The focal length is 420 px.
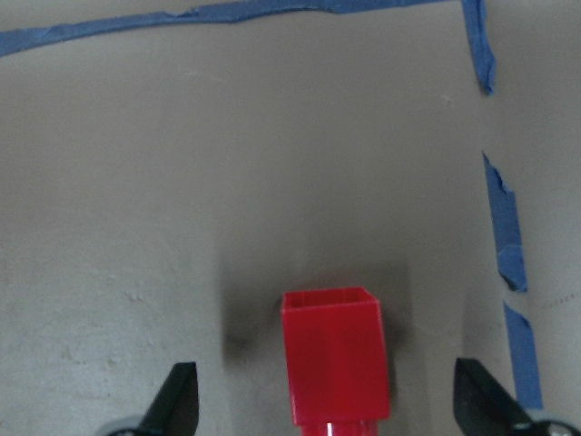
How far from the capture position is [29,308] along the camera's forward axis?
0.163m

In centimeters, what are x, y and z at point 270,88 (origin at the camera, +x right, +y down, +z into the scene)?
(-0.8, -5.0, 16.3)

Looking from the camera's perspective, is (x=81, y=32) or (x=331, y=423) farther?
(x=81, y=32)

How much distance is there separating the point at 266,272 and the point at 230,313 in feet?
0.069

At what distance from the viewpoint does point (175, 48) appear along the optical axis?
16.3cm

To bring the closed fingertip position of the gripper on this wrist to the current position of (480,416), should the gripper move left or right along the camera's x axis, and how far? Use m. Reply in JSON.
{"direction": "right", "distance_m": 0.044}

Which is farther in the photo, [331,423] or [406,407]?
[406,407]

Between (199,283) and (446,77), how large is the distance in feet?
0.409

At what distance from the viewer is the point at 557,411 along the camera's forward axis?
164 millimetres

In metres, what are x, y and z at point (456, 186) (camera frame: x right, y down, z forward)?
(0.063, -0.012, 0.164)

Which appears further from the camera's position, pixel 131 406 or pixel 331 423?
pixel 131 406

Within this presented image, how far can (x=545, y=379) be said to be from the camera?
0.537ft

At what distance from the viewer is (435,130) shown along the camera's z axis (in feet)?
0.537

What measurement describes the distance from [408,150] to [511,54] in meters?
0.055

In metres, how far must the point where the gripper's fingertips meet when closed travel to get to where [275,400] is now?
0.023

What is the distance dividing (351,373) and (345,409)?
0.011 m

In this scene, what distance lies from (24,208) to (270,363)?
0.112 metres

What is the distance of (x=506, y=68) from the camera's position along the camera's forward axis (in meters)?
0.164

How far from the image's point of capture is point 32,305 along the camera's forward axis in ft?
0.534

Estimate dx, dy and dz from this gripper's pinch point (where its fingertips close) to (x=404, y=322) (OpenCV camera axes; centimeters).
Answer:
(3.2, -1.7, 0.3)

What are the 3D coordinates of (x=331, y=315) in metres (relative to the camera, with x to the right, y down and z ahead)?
(0.012, 0.030, 0.131)

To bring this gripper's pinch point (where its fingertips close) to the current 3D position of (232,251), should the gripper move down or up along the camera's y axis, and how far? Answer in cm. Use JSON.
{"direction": "up", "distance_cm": 4.5}

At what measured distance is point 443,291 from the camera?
0.163m

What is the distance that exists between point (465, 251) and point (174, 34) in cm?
14.0

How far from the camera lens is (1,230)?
0.534ft
